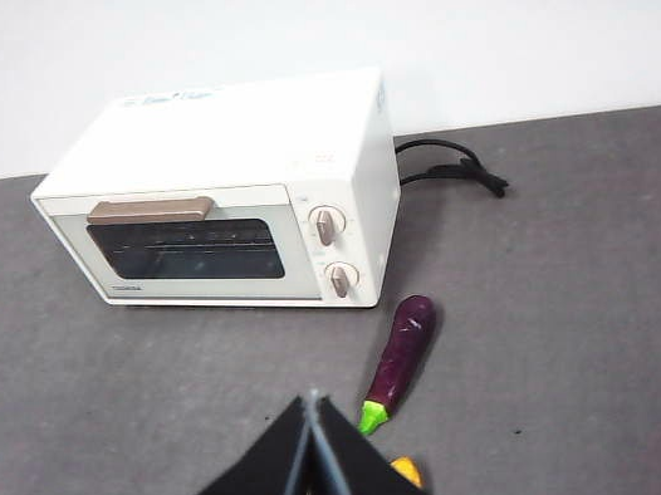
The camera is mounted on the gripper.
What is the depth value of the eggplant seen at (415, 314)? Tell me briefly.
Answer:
The camera sees the eggplant seen at (415, 314) at a depth of 592 millimeters.
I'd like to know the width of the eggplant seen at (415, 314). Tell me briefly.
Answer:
The eggplant seen at (415, 314) has a width of 37 millimeters.
